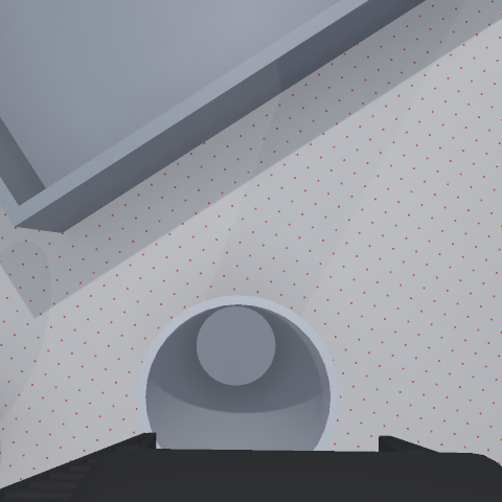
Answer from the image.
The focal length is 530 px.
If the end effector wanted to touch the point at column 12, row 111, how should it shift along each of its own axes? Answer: Left: 124 millimeters, up: 127 millimeters, forward: 124 millimeters
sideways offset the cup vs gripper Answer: Left: 7 millimeters
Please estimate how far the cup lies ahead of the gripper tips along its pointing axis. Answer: 123 millimeters
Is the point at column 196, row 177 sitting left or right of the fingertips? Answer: Left
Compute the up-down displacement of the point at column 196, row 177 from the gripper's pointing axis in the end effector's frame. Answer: Up: 94 millimeters
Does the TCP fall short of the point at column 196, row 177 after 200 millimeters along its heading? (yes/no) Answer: No
